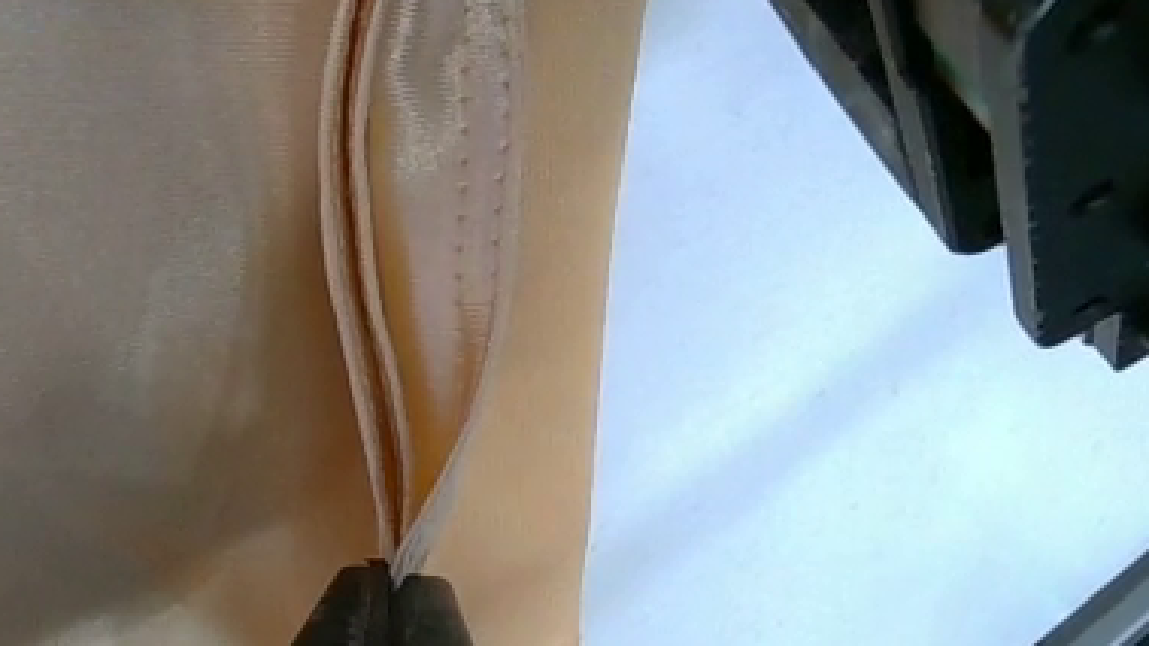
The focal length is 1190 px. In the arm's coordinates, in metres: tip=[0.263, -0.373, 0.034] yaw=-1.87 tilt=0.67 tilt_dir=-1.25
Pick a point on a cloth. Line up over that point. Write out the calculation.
Cloth: pixel (19, 134)
Spot straight below the gripper: (320, 521)
Gap right in the image ≈ -0.032 m
Gap up in the image ≈ 0.058 m
Image right, in the arm's axes = (cos(yaw), sin(yaw)) = (cos(-1.87), sin(-1.87)) = (-0.295, -0.956)
Image up, in the arm's axes = (-sin(yaw), cos(yaw)) = (0.956, -0.295)
Move = gap right × image right + gap up × image up = -0.032 × (-0.295, -0.956) + 0.058 × (0.956, -0.295) = (0.065, 0.013) m
New position = tip + move = (0.263, -0.373) + (0.065, 0.013) = (0.328, -0.360) m
Length of the move = √(0.065² + 0.013²) = 0.066 m
Lined up to begin with (within 0.02 m)? 0.066 ≥ 0.02, so no
